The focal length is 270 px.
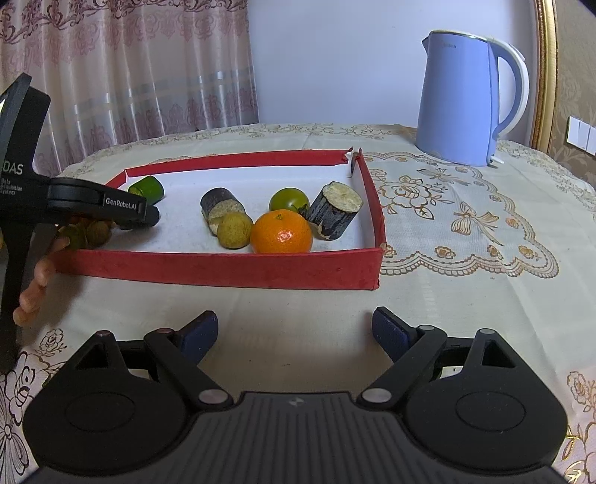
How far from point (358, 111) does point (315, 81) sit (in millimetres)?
232

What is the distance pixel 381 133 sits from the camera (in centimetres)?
52.0

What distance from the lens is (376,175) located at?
338 millimetres

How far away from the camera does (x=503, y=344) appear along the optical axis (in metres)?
0.07

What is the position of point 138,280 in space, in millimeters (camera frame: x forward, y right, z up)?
(191, -122, -26)

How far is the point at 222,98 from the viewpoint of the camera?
1.14 meters

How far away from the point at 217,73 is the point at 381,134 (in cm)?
94.8

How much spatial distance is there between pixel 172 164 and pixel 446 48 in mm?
450

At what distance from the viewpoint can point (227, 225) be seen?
0.21m

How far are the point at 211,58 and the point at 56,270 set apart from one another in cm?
119.7

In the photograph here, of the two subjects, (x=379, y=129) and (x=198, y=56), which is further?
(x=198, y=56)

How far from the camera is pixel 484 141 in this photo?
1.171 feet

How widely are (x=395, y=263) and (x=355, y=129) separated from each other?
0.44 meters

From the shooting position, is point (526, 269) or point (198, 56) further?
point (198, 56)

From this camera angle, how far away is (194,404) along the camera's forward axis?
0.174 ft

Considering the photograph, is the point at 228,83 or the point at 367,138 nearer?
the point at 367,138

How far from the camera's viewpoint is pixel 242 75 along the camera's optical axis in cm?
115.7

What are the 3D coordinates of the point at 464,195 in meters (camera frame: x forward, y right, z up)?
(0.285, 0.202, 0.063)

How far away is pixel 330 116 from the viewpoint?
1095mm

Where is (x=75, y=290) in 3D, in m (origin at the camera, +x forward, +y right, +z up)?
(0.185, -0.192, -0.038)

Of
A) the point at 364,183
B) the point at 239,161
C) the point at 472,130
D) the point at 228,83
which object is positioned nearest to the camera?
the point at 364,183

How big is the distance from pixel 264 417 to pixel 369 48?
45.73 inches

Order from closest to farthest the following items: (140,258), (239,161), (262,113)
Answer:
(140,258) → (239,161) → (262,113)
